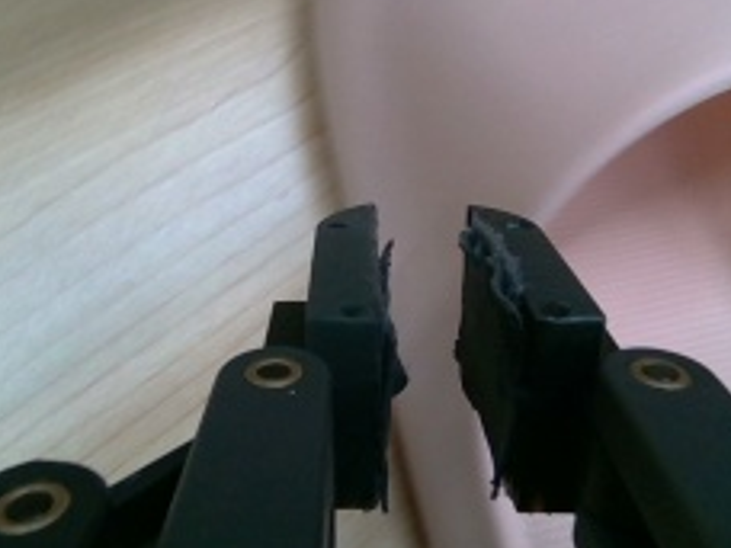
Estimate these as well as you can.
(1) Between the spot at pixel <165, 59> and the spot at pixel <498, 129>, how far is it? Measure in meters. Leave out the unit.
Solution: 0.085
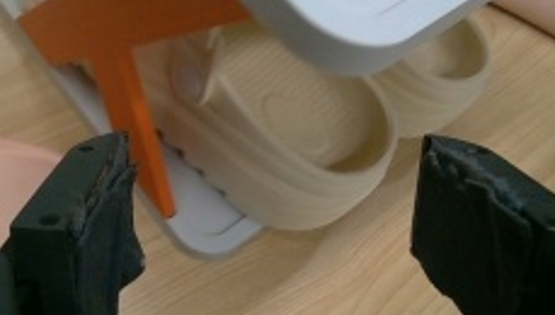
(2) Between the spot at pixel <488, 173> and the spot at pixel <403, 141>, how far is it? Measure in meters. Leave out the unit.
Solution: 0.265
